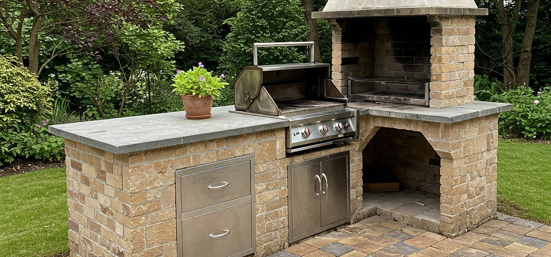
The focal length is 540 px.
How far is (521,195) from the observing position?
6.10 metres

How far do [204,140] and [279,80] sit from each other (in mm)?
1540

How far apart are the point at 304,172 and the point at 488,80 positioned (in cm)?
856

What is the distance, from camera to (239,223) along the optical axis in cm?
420

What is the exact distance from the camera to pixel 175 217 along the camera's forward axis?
3.80m

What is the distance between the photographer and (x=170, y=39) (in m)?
9.75

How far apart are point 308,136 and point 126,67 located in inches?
289

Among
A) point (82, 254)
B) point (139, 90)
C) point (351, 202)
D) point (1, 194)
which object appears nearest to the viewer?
point (82, 254)

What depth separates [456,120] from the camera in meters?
4.51

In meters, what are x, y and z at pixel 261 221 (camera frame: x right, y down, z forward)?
(-0.12, 0.76, 4.39)

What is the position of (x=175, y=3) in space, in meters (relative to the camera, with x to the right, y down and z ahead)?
(-1.78, -2.22, 9.52)

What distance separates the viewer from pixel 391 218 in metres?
5.43

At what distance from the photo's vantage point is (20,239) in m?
4.90

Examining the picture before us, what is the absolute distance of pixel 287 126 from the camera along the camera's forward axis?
441 cm

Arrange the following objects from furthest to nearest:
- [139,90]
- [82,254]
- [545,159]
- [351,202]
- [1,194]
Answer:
[139,90]
[545,159]
[1,194]
[351,202]
[82,254]

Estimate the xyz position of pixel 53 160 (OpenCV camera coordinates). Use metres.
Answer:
(-3.14, 0.46, 7.64)

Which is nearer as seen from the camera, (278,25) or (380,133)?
(380,133)

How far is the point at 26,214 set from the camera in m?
5.58

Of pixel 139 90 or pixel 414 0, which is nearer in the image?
pixel 414 0

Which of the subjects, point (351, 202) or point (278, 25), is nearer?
point (351, 202)

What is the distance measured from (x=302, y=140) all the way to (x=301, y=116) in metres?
0.20

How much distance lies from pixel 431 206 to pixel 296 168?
1.77 metres

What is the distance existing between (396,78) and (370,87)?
339mm
